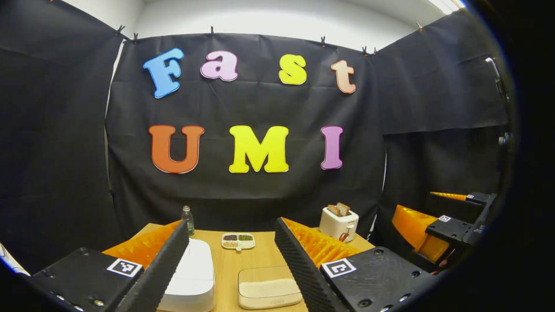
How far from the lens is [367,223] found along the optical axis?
3.775ft

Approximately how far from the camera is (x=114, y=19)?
691 mm

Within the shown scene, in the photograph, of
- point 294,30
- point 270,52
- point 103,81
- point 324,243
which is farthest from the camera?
point 294,30

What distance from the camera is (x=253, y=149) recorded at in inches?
41.49

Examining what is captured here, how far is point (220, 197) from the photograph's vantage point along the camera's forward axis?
996mm

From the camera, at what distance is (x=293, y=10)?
1271 mm

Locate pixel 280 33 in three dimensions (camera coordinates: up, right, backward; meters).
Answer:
(1.017, 0.074, -1.131)

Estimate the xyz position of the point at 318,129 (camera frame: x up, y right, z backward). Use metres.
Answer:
(0.173, 0.246, -1.095)

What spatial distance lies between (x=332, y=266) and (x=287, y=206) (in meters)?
1.049

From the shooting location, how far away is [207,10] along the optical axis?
115.2cm

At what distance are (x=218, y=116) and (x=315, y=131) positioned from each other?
22.46 inches

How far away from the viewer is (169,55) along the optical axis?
0.868 meters

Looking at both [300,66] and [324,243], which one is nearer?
[324,243]

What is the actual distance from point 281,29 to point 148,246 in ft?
5.228

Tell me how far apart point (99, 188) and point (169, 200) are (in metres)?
0.435

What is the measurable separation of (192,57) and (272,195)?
1.059 m

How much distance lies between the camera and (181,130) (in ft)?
3.101

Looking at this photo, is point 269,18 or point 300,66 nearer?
point 300,66

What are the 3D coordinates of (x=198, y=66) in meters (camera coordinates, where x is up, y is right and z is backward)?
(0.607, -0.450, -0.938)

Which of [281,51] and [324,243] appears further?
[281,51]

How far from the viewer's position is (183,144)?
955 millimetres

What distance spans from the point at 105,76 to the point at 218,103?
2.475ft

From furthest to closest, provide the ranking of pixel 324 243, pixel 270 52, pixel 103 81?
pixel 270 52
pixel 103 81
pixel 324 243
